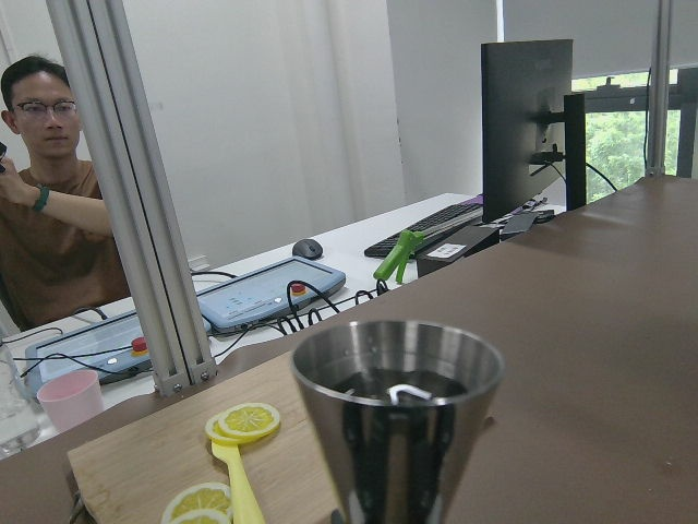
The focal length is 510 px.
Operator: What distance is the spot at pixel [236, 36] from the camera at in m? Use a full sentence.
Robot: The z-distance from the camera to the spot at pixel [236, 36] is 2.56 m.
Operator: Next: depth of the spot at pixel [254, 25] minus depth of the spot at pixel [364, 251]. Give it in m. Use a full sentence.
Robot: The front-to-back separation from the spot at pixel [364, 251] back to the spot at pixel [254, 25] is 1.31 m.
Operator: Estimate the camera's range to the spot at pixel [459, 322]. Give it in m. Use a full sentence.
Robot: Along the camera's viewing axis, the spot at pixel [459, 322] is 0.66 m out.
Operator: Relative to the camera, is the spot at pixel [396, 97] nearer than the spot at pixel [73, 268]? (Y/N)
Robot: N
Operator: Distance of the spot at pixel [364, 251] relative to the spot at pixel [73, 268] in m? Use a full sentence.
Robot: Taking depth into account, the spot at pixel [73, 268] and the spot at pixel [364, 251] are 0.82 m apart.
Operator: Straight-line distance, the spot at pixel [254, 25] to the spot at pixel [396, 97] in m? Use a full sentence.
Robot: The 3D distance between the spot at pixel [254, 25] and the spot at pixel [396, 97] comes to 0.87 m.
